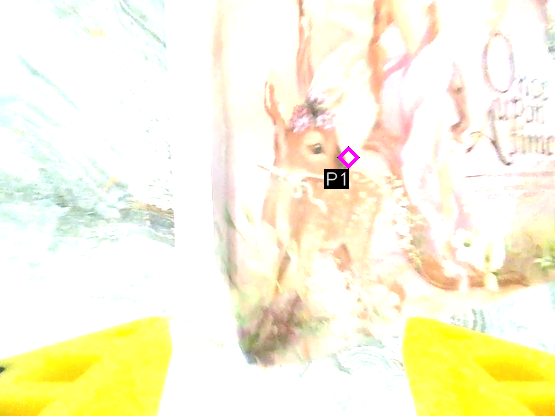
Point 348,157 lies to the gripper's right.
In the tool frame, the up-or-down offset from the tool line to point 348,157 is 4 cm up.
